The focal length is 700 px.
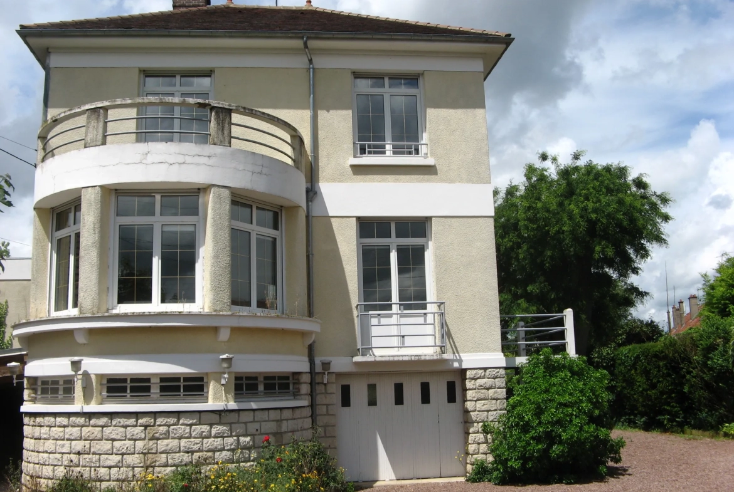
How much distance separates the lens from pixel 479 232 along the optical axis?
13781 mm

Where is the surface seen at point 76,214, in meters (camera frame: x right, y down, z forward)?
(-4.80, -0.53, 11.57)

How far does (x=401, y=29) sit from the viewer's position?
14.5 metres

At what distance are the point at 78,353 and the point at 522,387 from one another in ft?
25.6

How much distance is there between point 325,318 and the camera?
13031 mm

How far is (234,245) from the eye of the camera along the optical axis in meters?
11.5

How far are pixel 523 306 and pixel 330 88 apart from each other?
15568 mm

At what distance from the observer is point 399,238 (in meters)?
13.7

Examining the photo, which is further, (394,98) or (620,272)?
(620,272)

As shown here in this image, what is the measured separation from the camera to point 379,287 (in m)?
13.6

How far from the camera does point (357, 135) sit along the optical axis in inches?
553

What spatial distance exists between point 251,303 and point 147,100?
3.65 m

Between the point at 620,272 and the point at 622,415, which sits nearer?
the point at 622,415

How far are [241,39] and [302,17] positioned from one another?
2615 millimetres

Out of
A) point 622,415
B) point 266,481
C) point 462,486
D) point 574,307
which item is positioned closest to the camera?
point 266,481

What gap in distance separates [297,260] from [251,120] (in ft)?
10.1

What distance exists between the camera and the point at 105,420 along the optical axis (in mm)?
10250

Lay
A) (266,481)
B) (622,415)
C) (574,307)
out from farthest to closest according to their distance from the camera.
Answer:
1. (574,307)
2. (622,415)
3. (266,481)

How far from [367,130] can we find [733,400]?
11.6 m

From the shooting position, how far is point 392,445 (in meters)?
13.1

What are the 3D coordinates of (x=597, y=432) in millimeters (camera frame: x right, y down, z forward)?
(4148, 3352, 12578)

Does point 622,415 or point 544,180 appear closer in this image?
point 622,415

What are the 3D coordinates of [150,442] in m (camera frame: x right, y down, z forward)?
(-3.16, 2.88, 10.20)
